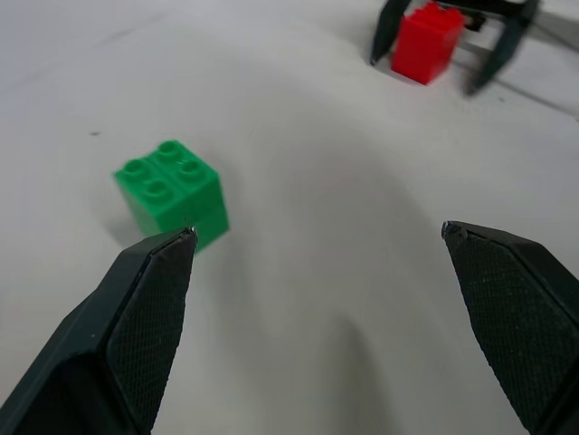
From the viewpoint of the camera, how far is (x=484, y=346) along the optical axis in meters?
0.082

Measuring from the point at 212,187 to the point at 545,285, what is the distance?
0.121 meters

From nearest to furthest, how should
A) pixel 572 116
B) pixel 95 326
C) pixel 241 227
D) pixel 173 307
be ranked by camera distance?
pixel 95 326 < pixel 173 307 < pixel 241 227 < pixel 572 116

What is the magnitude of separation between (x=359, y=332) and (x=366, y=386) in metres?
0.021

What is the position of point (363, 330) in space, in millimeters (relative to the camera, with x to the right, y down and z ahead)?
(30, 45, 145)

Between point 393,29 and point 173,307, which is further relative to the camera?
point 393,29

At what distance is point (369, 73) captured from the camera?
275 mm

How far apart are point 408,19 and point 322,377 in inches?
9.02

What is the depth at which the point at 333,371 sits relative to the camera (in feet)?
0.443

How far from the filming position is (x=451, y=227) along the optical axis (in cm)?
10.0

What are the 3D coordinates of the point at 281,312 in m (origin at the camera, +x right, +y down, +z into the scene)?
(-0.003, 0.039, 0.150)

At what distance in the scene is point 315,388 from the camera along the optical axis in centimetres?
13.1

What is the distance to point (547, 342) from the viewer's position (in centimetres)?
6.2

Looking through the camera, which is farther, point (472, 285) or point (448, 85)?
point (448, 85)

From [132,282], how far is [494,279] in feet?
0.248

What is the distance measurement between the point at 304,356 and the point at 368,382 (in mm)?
26

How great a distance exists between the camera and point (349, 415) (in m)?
0.125

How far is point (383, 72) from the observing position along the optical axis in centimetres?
27.6

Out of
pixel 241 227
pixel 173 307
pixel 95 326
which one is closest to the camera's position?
pixel 95 326

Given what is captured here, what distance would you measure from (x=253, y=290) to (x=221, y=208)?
0.130 ft

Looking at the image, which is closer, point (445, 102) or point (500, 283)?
point (500, 283)

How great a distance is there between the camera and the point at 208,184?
0.488 ft

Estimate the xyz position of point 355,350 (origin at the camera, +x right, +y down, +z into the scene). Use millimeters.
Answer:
(26, 52, 140)
